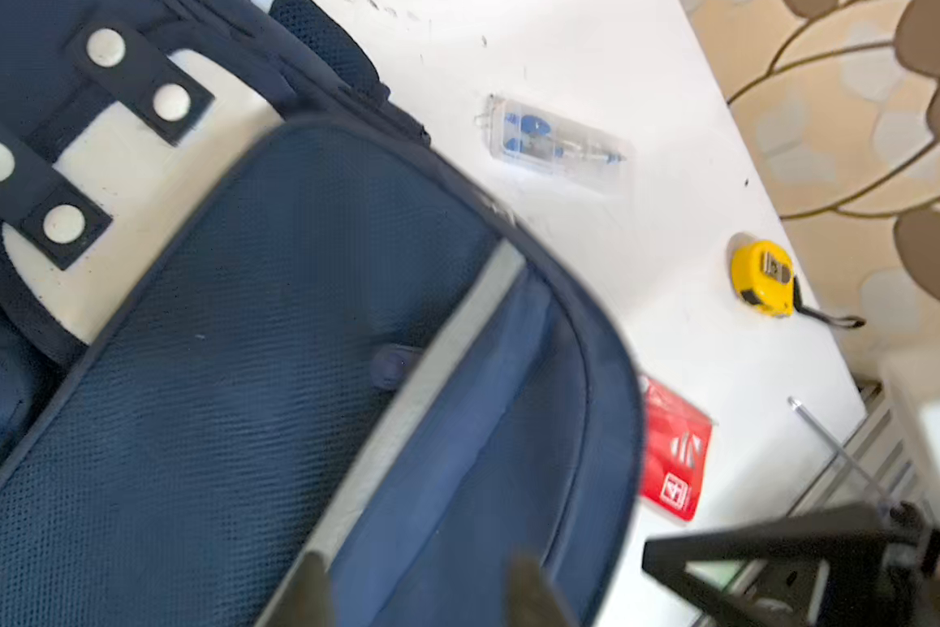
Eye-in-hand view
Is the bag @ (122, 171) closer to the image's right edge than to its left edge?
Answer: No
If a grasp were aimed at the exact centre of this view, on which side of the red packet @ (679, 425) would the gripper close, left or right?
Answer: Left
